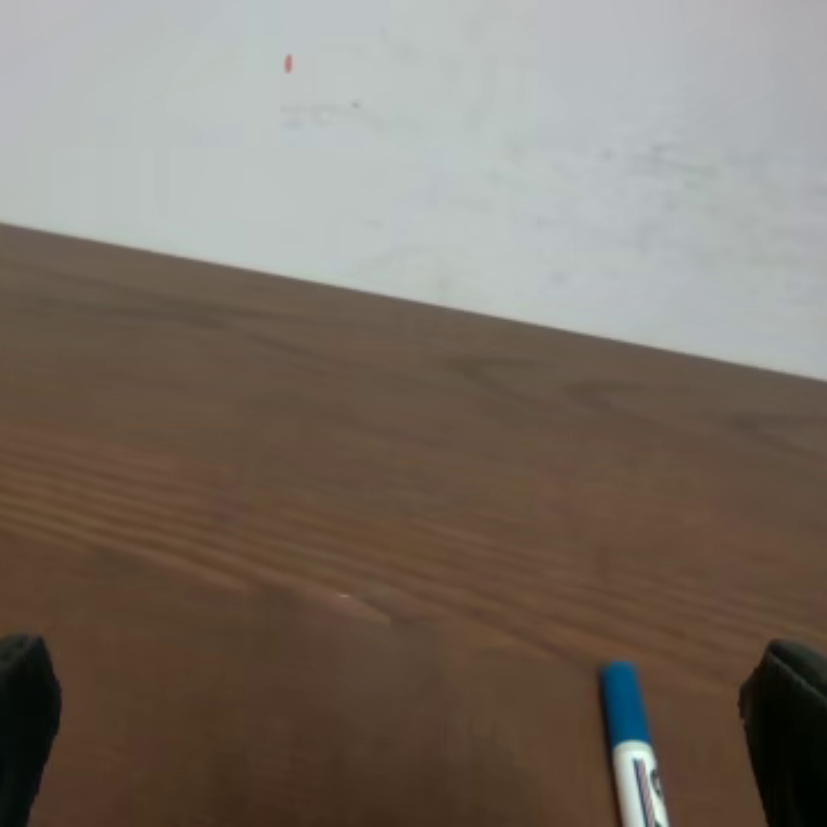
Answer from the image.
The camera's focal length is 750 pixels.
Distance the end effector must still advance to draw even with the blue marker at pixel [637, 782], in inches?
4.1 in
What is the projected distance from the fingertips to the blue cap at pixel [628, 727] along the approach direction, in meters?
0.127 m
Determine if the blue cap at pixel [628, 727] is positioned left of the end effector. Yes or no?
no
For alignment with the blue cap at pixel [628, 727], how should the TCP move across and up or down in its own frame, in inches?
3.4 in to the right / 6.1 in down
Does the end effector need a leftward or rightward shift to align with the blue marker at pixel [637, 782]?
right
